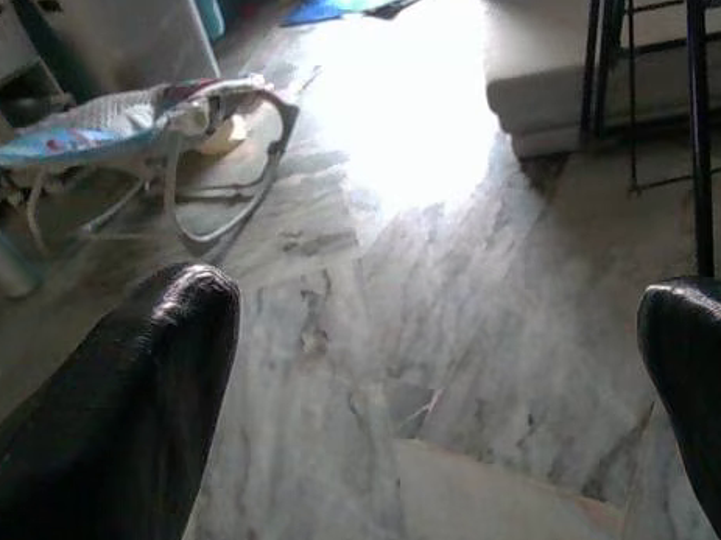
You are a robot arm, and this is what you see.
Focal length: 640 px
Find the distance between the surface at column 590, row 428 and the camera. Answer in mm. Depth: 832 millimeters.
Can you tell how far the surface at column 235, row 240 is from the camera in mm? About 1408 millimeters.
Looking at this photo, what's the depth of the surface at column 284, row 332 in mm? Maybe 1143 millimeters.
